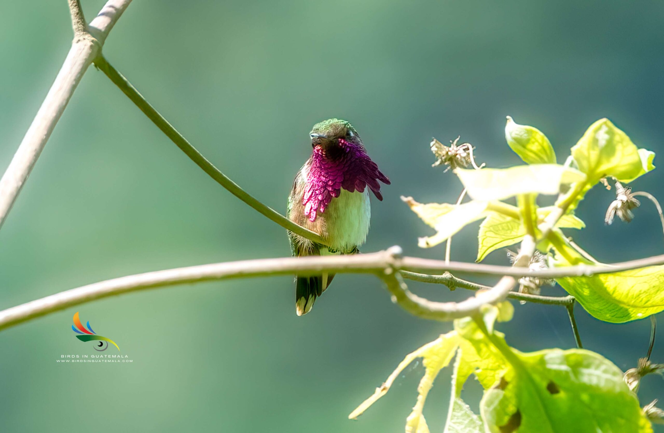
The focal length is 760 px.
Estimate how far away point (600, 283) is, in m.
0.194
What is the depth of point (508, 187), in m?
0.174
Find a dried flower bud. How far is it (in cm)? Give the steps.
Pixel: (532, 281)
Edge pixels: (532, 254), (536, 294)
Span in the image = sqrt((536 - 532)^2 + (294 - 254)^2) = 40 px
Actual span ≈ 1.5 cm
Depth = focal length * actual span / span in the image = 760 * 1.5 / 40 = 28.5 cm
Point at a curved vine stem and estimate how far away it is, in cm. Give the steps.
Pixel: (198, 156)
Edge pixels: (94, 62), (325, 244)
Span in the image = sqrt((325 - 94)^2 + (244 - 62)^2) = 294 px
Actual span ≈ 9.6 cm
Depth = focal length * actual span / span in the image = 760 * 9.6 / 294 = 24.8 cm
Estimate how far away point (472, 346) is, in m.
0.182
